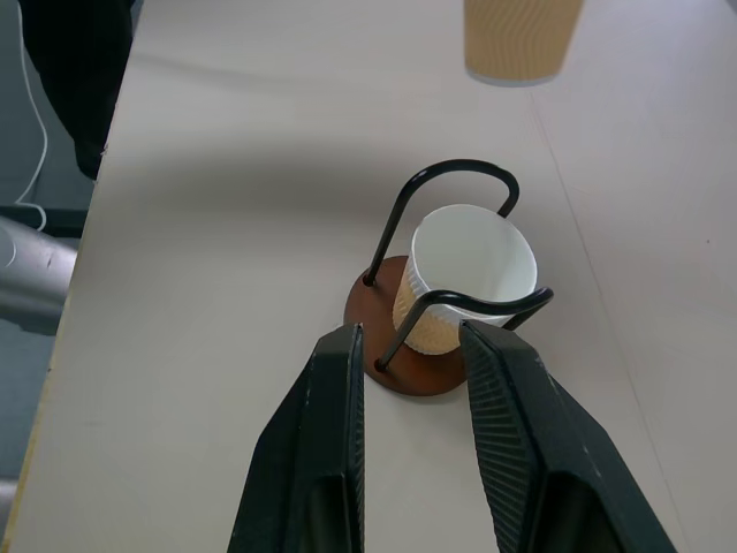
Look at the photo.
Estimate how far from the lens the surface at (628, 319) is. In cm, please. about 37.1 centimetres
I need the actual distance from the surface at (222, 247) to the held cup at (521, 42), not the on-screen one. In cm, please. about 22.8 centimetres
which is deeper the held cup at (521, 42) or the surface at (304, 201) the surface at (304, 201)
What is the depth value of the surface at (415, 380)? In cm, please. about 30.3 centimetres
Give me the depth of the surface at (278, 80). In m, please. about 0.417 metres
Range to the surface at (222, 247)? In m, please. about 0.327 metres
